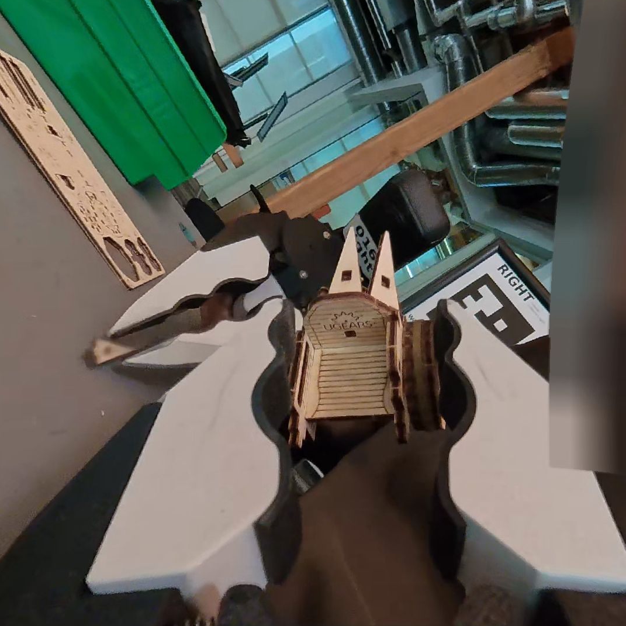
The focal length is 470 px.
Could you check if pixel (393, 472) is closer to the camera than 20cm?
nope
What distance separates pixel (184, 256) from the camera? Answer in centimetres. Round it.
51
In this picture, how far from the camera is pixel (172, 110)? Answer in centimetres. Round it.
45
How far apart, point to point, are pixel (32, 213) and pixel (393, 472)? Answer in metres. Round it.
0.29
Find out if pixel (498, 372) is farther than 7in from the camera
nope
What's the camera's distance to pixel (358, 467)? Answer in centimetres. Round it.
37
